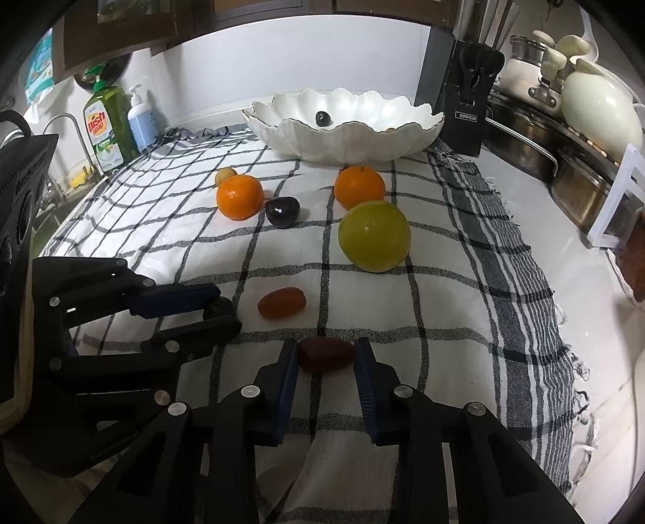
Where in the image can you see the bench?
(564, 225)

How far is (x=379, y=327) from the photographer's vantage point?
5.70 inches

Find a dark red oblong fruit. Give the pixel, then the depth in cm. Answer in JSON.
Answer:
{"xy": [326, 354], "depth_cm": 12.0}

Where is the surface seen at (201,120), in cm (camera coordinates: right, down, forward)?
(-28.4, -35.8, 42.9)

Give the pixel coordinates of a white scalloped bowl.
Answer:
[343, 120]

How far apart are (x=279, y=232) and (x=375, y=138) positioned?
0.135 meters

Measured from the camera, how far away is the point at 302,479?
87 millimetres

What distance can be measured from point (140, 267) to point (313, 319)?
17.2 cm

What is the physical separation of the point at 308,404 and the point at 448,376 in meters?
0.079

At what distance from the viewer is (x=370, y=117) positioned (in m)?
0.376

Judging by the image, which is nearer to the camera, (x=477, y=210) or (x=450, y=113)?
(x=477, y=210)

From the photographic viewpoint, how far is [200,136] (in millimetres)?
422

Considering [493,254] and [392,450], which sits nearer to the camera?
[392,450]

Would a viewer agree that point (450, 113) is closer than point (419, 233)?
No

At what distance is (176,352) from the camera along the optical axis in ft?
0.317

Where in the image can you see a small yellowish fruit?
[225,176]

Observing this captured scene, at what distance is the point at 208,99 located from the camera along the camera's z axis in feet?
1.327

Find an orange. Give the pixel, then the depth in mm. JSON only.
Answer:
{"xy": [359, 187], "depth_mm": 200}

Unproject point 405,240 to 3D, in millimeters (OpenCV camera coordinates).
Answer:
(49, -23, 149)

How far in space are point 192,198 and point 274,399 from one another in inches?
10.39

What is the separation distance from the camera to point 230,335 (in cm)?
13.5

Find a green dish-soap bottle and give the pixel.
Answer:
(107,125)

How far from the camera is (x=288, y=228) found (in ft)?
0.681
